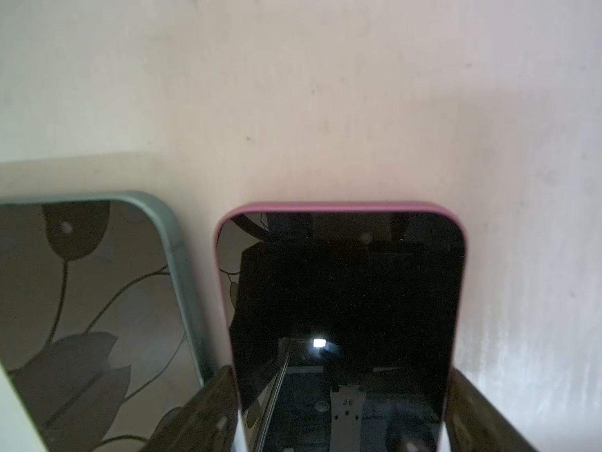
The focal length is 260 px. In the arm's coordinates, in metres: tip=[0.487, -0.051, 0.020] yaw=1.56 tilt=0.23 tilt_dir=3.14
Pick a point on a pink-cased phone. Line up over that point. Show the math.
Pink-cased phone: pixel (344, 285)
Spot straight below the gripper: (340, 382)
Gap right in the picture ≈ 0.002 m
Gap up in the picture ≈ 0.039 m
Picture right, in the arm's axes = (cos(yaw), sin(yaw)) = (cos(1.56), sin(1.56)) = (0.011, 1.000)
Picture up, in the arm's axes = (-sin(yaw), cos(yaw)) = (-1.000, 0.011)
Move = gap right · picture right + gap up · picture up = 0.002 · (0.011, 1.000) + 0.039 · (-1.000, 0.011) = (-0.039, 0.002) m
Goal = tip + move = (0.487, -0.051) + (-0.039, 0.002) = (0.448, -0.049) m
Distance to move = √((-0.039)² + 0.002²) = 0.039 m
Lined up already (within 0.02 m)? 0.039 ≥ 0.02, so no
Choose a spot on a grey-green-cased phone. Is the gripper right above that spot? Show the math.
Grey-green-cased phone: pixel (78, 293)
Spot straight below the gripper: (340, 382)
Gap right in the picture ≈ -0.083 m
Gap up in the picture ≈ 0.035 m
Picture right, in the arm's axes = (cos(yaw), sin(yaw)) = (cos(1.56), sin(1.56)) = (0.011, 1.000)
Picture up, in the arm's axes = (-sin(yaw), cos(yaw)) = (-1.000, 0.011)
Move = gap right · picture right + gap up · picture up = -0.083 · (0.011, 1.000) + 0.035 · (-1.000, 0.011) = (-0.036, -0.083) m
Goal = tip + move = (0.487, -0.051) + (-0.036, -0.083) = (0.451, -0.134) m
Distance to move = √((-0.036)² + (-0.083)²) = 0.090 m
Lined up (within 0.02 m)? 0.090 ≥ 0.02, so no
